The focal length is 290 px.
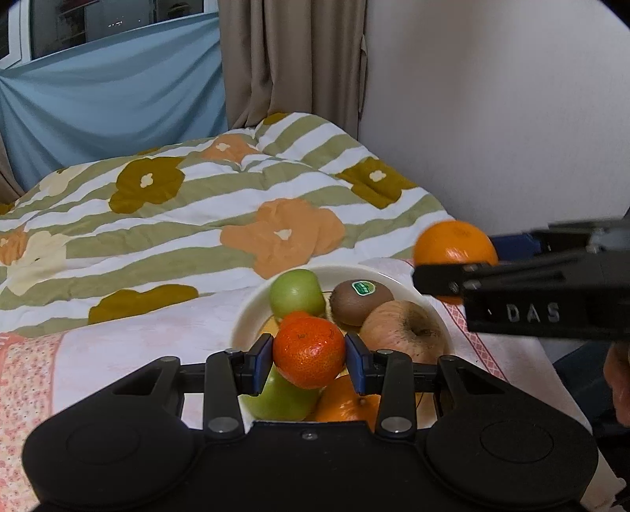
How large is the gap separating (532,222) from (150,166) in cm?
115.4

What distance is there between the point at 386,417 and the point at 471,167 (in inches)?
38.69

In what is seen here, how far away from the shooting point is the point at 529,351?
0.241m

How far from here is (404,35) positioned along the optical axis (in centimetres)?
80.0

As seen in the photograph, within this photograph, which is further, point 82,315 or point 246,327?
point 82,315

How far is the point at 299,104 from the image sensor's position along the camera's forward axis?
1081 mm

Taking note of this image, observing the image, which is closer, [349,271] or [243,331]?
[243,331]

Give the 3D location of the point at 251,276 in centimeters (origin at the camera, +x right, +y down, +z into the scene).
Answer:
(-11.6, 0.4, 57.7)

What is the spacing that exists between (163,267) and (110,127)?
98.2 cm

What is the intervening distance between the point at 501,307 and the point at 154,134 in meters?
1.456

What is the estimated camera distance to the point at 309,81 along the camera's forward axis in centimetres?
103.1

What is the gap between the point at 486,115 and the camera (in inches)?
26.56

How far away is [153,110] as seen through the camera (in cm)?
104.1

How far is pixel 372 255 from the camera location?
63.0 cm

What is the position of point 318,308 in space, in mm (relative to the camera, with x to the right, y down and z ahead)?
(7, 30, 256)

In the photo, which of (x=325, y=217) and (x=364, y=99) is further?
(x=364, y=99)

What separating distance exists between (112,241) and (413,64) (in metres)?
1.149

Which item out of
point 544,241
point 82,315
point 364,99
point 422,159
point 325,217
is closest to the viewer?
point 544,241

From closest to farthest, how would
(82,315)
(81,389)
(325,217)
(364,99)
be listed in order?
1. (81,389)
2. (82,315)
3. (325,217)
4. (364,99)

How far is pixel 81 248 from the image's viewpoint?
575mm

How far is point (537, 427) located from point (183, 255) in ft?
2.082

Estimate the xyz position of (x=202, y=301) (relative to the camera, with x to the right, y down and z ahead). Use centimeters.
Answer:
(-12.3, 3.1, 32.0)

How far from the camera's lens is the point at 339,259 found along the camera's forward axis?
2.069 feet
